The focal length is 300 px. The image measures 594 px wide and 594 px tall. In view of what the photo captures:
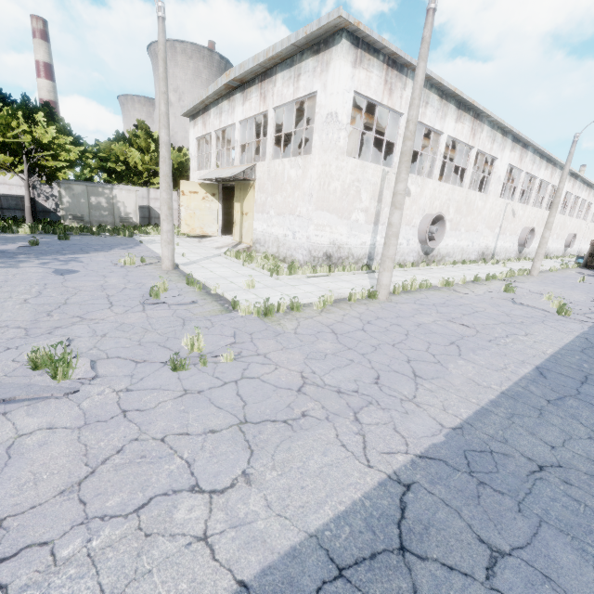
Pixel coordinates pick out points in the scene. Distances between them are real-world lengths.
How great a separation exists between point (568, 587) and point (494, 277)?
712 inches

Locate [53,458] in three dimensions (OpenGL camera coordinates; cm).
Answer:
(-258, -170, -314)

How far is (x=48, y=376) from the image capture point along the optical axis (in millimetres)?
4504

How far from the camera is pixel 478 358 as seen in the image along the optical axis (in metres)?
6.54

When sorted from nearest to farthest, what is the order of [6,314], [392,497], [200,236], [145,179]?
[392,497] < [6,314] < [200,236] < [145,179]

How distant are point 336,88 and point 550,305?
12463 mm

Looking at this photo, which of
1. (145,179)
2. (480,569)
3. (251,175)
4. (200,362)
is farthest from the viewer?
(145,179)

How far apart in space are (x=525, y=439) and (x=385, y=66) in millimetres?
15644

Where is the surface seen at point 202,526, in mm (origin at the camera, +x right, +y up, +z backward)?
(-827, -2017, -2607)

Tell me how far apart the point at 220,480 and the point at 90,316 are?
5633 millimetres

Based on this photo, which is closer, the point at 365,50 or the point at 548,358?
the point at 548,358

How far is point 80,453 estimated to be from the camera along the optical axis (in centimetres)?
323

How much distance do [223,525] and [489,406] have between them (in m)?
4.33

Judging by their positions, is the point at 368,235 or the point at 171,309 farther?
the point at 368,235

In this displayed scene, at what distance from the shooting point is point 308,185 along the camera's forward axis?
14.3 metres

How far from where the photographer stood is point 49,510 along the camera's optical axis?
262cm

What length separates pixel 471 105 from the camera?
17.9 metres

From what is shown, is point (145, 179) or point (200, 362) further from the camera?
point (145, 179)

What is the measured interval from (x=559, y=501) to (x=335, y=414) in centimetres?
255

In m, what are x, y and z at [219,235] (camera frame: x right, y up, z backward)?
(-6.12, 4.88, -23.47)

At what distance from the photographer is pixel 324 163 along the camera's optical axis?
1328 centimetres

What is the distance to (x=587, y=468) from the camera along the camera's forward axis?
369 cm

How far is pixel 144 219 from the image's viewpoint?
29.7 metres
